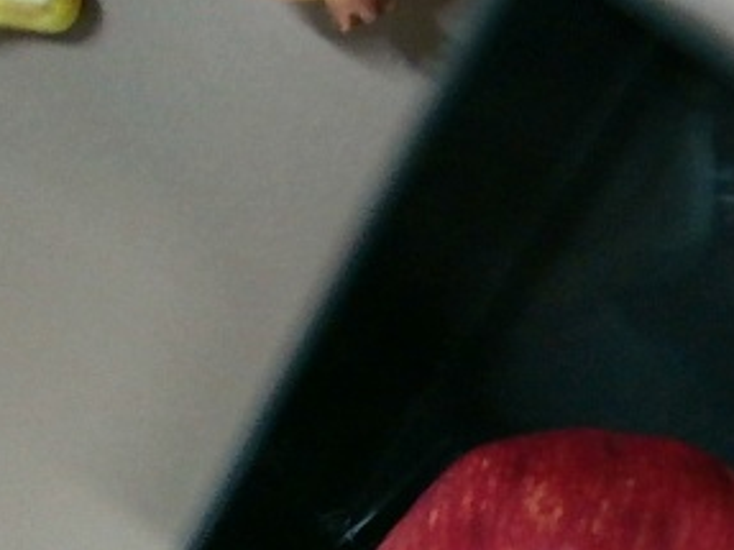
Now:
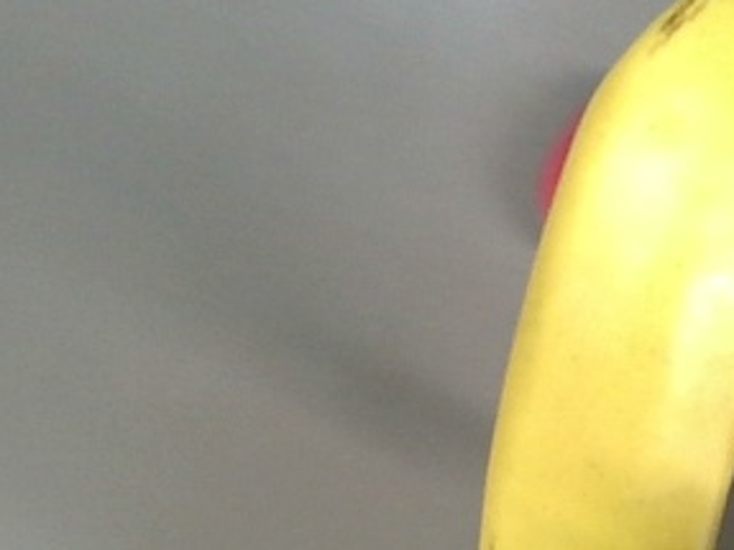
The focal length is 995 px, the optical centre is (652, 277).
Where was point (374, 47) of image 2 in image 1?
out of view
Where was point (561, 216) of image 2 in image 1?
moved
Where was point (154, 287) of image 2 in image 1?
out of view
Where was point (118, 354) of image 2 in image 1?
out of view
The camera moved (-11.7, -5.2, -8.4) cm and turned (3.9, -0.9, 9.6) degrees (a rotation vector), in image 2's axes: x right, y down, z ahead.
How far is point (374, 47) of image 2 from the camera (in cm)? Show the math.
Match in image 1: out of view, so can't triangulate
Estimated depth ≈ 40.1 cm
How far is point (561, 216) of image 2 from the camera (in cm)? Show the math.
Match in image 1: it moved, so can't triangulate
Estimated depth ≈ 13.4 cm
